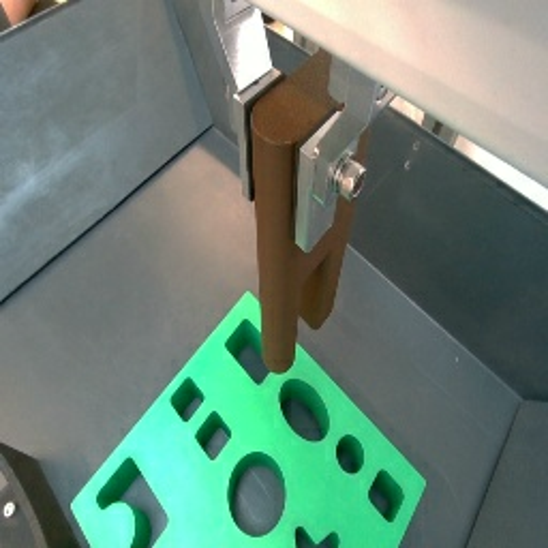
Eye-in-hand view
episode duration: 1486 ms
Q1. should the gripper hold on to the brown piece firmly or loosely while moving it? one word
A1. Firmly

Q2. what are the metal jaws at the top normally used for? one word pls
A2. Gripping

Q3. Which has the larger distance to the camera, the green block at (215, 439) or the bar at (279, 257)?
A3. the green block

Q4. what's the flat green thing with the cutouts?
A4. It looks like a shape-sorting board with holes of different shapes.

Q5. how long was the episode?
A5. The episode lasted 1486 ms.

